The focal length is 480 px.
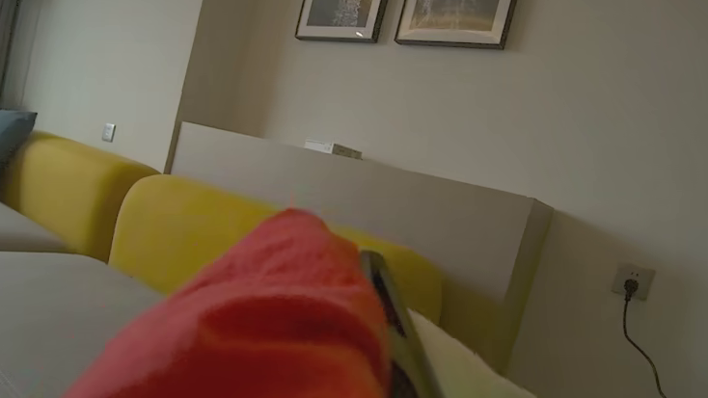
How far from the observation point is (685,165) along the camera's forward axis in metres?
1.202

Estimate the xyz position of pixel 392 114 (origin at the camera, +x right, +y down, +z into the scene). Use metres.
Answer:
(0.137, -0.300, 1.683)

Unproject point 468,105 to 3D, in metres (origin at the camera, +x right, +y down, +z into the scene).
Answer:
(0.370, -0.301, 1.532)

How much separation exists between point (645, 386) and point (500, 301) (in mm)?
470

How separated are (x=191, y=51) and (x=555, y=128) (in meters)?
1.407

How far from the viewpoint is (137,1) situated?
2153mm

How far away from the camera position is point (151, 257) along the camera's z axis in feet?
4.613

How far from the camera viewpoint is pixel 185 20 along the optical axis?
1951 mm

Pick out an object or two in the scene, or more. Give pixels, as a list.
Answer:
- red garment (237, 384)

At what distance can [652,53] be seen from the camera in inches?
49.44

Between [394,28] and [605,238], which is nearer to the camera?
[605,238]

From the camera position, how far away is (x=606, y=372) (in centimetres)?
125.0

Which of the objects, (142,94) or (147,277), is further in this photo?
(142,94)

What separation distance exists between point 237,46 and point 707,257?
184.5 cm

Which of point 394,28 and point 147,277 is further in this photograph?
point 394,28

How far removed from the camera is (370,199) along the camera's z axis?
4.385ft

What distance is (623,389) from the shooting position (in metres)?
1.226

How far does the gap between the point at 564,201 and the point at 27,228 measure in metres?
1.710
